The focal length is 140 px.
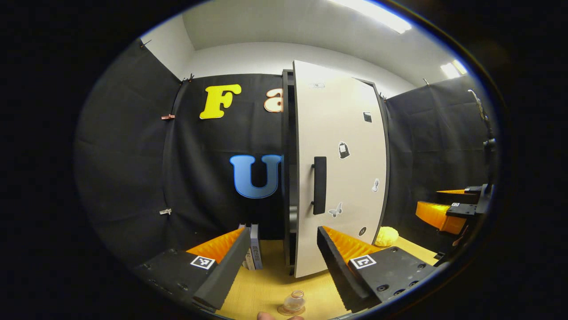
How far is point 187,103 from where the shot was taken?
0.77 meters

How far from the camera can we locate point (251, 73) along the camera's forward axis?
2.844 feet

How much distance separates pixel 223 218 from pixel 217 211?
63 mm

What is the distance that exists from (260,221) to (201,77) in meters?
1.28

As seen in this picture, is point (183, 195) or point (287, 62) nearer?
point (183, 195)

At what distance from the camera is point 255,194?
0.84 m

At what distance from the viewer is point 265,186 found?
845mm

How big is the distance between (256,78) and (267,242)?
131.0cm

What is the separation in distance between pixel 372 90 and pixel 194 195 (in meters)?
1.17

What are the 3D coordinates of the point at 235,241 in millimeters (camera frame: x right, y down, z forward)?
(-43, 83, 106)

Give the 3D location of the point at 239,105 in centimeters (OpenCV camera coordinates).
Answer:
(-28.5, -42.6, 84.3)

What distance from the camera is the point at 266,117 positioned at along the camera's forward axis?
34.11 inches

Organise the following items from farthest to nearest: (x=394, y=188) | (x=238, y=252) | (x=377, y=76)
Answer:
1. (x=377, y=76)
2. (x=394, y=188)
3. (x=238, y=252)

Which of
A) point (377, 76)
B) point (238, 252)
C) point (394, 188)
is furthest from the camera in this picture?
point (377, 76)

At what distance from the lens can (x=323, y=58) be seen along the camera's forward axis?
3.074 ft

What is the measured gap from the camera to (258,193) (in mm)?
840

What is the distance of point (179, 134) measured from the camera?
0.75 metres

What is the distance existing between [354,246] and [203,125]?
0.98 m

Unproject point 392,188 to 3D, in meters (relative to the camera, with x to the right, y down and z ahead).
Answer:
(0.885, 0.245, 0.878)

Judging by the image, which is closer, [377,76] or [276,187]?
[276,187]

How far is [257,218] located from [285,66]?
1.30 m

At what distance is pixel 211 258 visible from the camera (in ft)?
0.25
